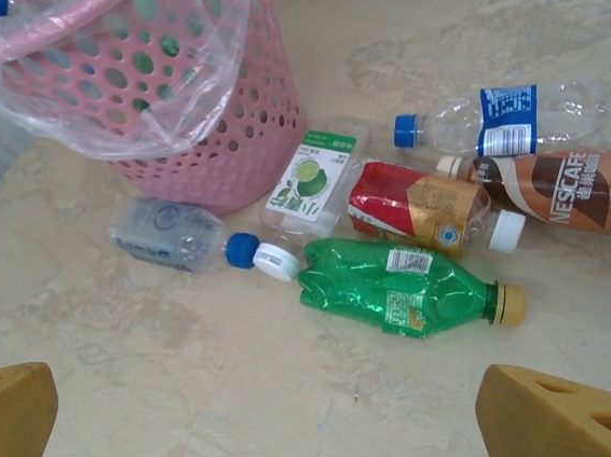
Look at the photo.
(1) What is the real-world size of the crushed green plastic bottle @ (395,289) at its longest? (in cm) Roughly is fine. Write numbers in words.
Solution: fifteen centimetres
(2) The worktop @ (191,407) is how far from the camera? (in cm) Roughly is fine. Write numbers in words.
Solution: thirty-six centimetres
(3) For a 12 centimetres opening, is the crushed green plastic bottle @ (395,289) narrow enough?
Solution: yes
(4) Calculate the distance from the crushed green plastic bottle @ (395,289) to the worktop @ (191,407). (in cm) Roughly is fine. Write numbers in words.
Solution: twenty centimetres
(5) depth of the crushed green plastic bottle @ (395,289)
(in cm) Roughly is fine. Write numbers in words.
Solution: thirty-two centimetres
